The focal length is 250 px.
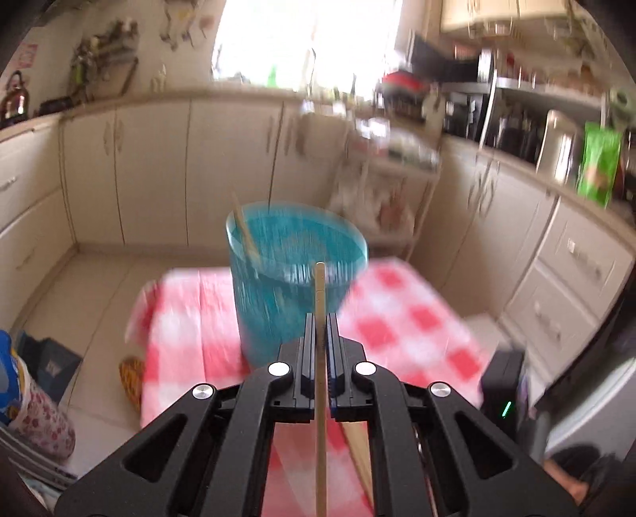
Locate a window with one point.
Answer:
(301, 35)

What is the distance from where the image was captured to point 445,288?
0.99m

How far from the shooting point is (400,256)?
1.11 m

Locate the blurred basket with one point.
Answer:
[296, 278]

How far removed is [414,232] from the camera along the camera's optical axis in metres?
1.01

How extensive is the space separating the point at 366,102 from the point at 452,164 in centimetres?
65.6

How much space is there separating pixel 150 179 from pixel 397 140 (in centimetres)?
100.9

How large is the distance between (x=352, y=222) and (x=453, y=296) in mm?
550

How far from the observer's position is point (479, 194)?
79.4 cm

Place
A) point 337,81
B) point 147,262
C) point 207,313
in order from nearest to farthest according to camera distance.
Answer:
point 207,313 → point 147,262 → point 337,81

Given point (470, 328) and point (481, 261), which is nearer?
point (470, 328)

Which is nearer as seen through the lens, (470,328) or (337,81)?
(470,328)

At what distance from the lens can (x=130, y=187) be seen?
2.734 ft

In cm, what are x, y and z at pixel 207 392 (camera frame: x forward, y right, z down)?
(6.3, -3.4, 4.2)

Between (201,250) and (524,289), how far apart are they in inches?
53.26

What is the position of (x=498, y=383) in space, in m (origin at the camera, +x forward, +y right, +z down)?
(0.112, 0.120, 0.083)

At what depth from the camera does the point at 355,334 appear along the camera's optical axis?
0.34 meters

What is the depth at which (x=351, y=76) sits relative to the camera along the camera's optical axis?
3.763 ft

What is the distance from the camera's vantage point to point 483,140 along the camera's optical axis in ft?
2.92
